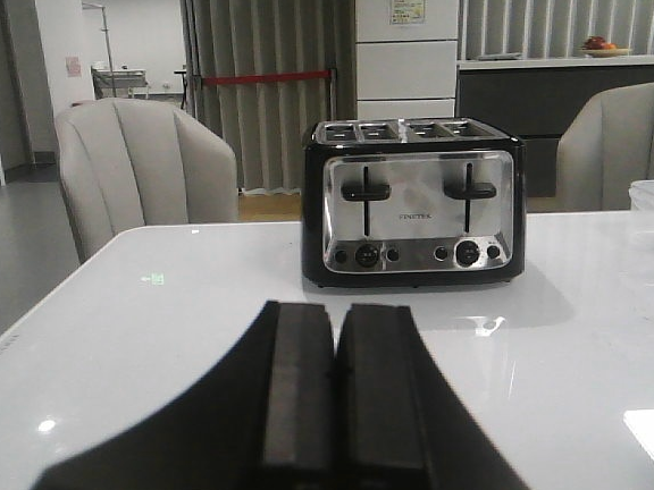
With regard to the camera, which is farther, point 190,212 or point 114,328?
point 190,212

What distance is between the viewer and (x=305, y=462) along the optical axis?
73mm

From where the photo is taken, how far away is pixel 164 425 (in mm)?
74

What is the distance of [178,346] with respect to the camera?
0.552 m

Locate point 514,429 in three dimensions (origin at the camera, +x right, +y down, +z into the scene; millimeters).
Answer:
(138, 135, 415)

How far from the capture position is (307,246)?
0.645 metres

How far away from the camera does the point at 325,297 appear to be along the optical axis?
64.3 cm

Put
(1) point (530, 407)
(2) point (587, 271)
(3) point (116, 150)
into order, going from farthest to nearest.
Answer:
(3) point (116, 150) > (2) point (587, 271) > (1) point (530, 407)

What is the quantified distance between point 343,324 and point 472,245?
0.548 metres

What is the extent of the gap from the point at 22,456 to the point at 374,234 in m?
0.386

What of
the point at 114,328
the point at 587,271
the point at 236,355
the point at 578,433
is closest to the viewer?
the point at 236,355

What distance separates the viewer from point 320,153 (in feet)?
2.004

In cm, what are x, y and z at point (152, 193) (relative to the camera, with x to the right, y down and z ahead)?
(-48.6, -14.5, 156.2)

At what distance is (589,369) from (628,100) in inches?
53.02

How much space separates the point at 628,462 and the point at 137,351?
419 mm

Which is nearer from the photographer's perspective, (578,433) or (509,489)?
(509,489)

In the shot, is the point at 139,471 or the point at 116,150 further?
the point at 116,150

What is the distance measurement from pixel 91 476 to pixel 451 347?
1.617ft

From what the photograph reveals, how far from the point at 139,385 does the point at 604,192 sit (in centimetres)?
150.8

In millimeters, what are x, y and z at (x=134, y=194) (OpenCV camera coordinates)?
(-527, -139, 1538)

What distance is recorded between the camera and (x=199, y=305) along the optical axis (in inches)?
25.07

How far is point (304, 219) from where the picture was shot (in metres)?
0.635

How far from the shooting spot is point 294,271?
2.364ft
